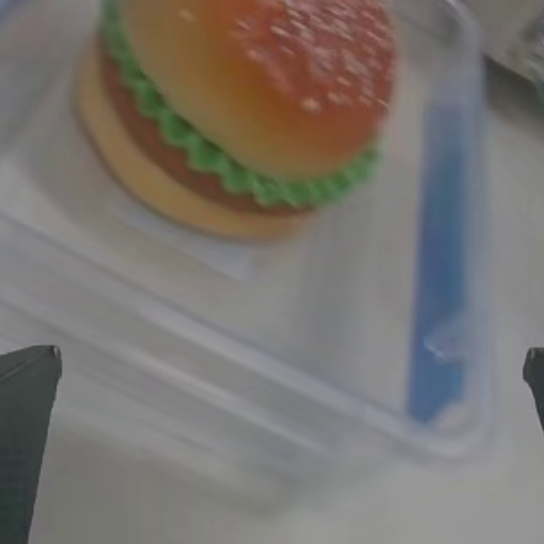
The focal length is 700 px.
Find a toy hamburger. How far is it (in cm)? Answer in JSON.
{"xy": [236, 85], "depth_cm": 18.8}
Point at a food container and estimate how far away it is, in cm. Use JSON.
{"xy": [176, 378], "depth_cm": 18.6}
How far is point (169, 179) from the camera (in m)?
0.206
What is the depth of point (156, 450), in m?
0.176
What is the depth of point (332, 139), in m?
0.199
